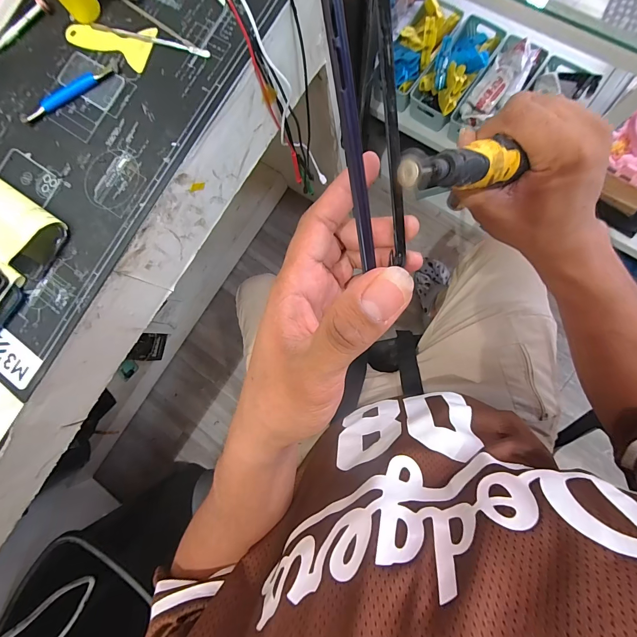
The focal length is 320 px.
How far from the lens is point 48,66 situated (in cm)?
40.3

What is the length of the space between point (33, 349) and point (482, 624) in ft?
1.57

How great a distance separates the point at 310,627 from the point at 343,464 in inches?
5.64

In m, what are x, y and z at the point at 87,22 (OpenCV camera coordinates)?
(-0.283, -0.363, 0.395)

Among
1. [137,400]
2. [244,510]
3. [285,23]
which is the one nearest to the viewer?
[244,510]

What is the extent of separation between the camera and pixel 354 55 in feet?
2.00

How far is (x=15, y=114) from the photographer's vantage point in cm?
40.7

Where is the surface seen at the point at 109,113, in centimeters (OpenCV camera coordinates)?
(-25.2, -24.7, 38.8)

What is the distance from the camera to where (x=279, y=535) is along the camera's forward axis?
25.8 centimetres

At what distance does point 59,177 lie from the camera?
0.39 metres

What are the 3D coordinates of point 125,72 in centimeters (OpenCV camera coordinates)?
(-23.2, -29.5, 38.6)

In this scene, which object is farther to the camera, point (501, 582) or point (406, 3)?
point (406, 3)

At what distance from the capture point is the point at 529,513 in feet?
0.60

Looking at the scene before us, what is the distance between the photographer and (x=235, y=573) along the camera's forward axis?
235 millimetres

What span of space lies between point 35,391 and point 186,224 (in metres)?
0.27

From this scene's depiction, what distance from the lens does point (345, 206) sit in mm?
180

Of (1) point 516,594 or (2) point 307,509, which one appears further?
(2) point 307,509

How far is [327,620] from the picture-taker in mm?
162

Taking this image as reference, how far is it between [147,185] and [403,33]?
0.71 metres

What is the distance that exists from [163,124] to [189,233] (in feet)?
0.43

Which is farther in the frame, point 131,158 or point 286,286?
point 131,158

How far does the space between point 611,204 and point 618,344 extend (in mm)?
651

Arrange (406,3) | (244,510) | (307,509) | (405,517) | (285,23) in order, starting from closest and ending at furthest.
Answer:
1. (405,517)
2. (244,510)
3. (307,509)
4. (285,23)
5. (406,3)
